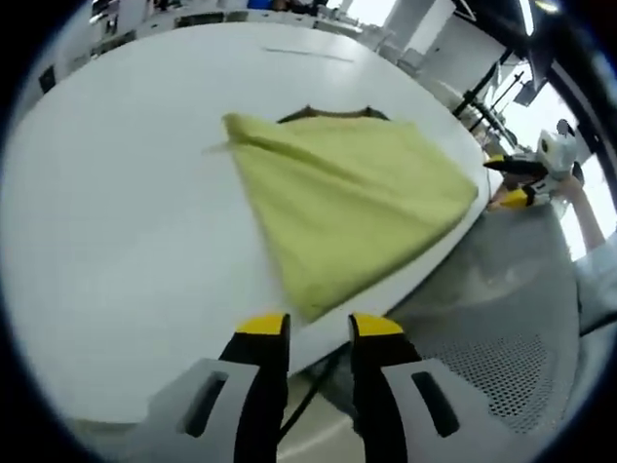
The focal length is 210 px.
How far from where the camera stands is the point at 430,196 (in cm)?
24.6

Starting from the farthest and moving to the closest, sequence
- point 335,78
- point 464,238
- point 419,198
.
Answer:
point 335,78 > point 464,238 > point 419,198

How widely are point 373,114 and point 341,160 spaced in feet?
0.52

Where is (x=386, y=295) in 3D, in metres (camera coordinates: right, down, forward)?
(0.067, 0.056, 0.163)

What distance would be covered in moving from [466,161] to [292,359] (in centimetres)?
54.5

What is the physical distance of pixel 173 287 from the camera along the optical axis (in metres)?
0.12

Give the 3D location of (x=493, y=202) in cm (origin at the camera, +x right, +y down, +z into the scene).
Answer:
(43.4, -6.7, 33.7)

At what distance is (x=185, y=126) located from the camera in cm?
18.4

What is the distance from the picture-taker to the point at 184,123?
18.5cm

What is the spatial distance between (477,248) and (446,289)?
0.420ft

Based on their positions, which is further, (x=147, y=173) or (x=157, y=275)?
(x=147, y=173)

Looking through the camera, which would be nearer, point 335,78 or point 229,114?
point 229,114

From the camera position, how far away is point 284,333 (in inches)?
3.42

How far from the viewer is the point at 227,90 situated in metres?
0.23

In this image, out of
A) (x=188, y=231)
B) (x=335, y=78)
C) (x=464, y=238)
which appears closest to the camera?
(x=188, y=231)

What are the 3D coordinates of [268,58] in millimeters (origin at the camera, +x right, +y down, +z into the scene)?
(-93, -374, 328)

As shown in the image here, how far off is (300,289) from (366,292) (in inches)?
2.22

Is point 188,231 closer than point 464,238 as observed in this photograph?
Yes

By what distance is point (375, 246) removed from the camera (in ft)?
0.59

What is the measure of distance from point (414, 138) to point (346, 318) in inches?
13.18

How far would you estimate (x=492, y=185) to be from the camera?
399 millimetres

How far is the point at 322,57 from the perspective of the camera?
1.388ft

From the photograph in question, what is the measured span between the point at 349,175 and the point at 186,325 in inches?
7.93
